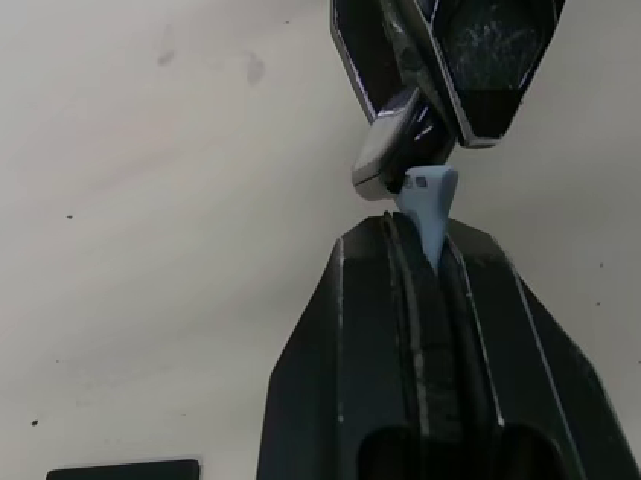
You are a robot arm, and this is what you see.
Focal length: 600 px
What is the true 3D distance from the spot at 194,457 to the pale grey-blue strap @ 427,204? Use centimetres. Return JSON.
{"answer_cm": 13.4}

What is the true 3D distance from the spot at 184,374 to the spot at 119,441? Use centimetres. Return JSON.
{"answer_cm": 3.0}

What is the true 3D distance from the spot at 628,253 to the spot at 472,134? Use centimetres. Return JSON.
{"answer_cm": 9.1}

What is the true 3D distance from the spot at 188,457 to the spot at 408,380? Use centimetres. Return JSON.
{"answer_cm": 14.2}

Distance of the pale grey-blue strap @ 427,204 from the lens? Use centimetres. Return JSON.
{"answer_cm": 8.2}

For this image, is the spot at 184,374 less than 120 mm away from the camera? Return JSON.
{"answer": false}

